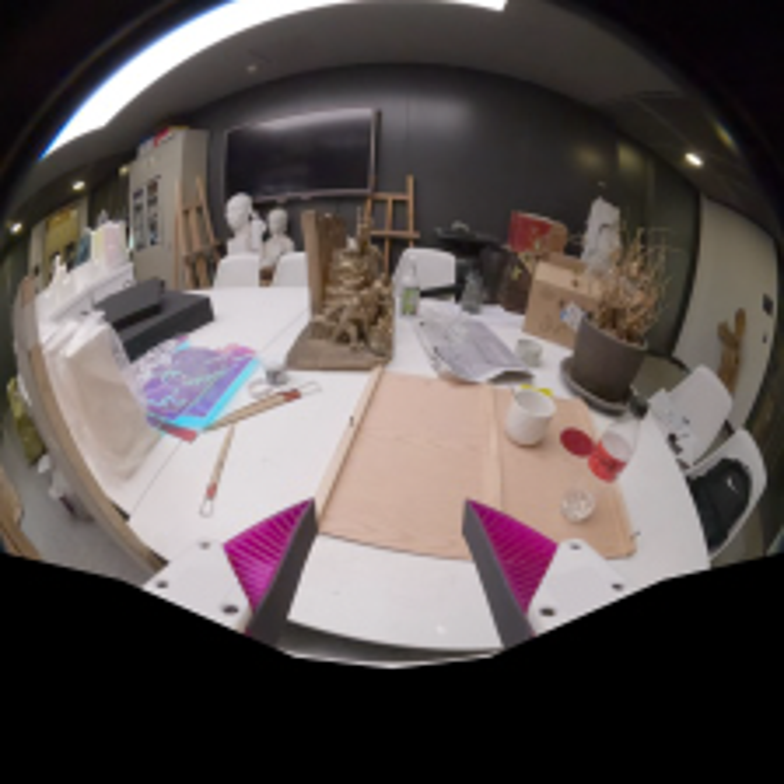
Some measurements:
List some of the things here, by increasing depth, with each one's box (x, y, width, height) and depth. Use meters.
1. white ceramic cup: [504, 388, 52, 56]; 0.518 m
2. brown drawing board: [318, 371, 316, 189]; 0.556 m
3. dark gray plant pot: [570, 318, 78, 84]; 0.643 m
4. black box: [119, 290, 95, 70]; 0.859 m
5. white ceramic cup: [514, 340, 28, 28]; 0.869 m
6. cardboard box: [525, 256, 77, 94]; 0.895 m
7. newspaper: [413, 308, 119, 74]; 0.896 m
8. white chair: [214, 252, 45, 35]; 1.790 m
9. white chair: [392, 248, 63, 42]; 1.855 m

